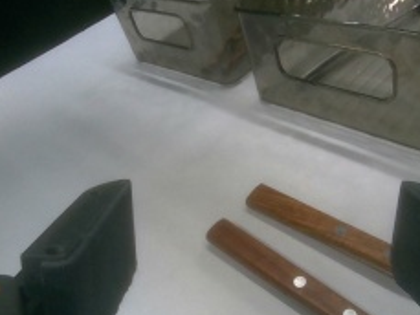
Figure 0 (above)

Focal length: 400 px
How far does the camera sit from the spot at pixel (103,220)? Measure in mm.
79
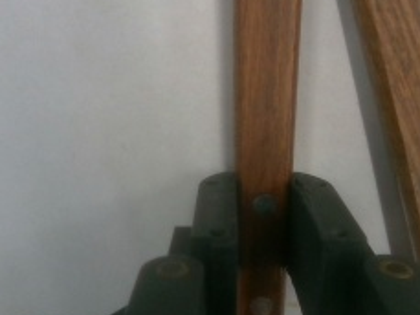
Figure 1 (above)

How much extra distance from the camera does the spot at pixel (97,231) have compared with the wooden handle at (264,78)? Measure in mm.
29
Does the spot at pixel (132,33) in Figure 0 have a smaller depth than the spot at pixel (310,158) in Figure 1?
no
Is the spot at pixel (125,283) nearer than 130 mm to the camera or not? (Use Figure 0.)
yes
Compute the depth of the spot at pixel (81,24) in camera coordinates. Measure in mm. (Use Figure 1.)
105
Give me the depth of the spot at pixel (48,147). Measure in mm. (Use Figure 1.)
108
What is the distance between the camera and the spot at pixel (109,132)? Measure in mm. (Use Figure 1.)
108
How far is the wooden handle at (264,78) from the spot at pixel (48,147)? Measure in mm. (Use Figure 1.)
62
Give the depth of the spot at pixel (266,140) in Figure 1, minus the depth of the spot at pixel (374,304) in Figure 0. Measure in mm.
-92
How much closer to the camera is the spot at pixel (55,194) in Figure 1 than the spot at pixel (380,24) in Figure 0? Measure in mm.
241
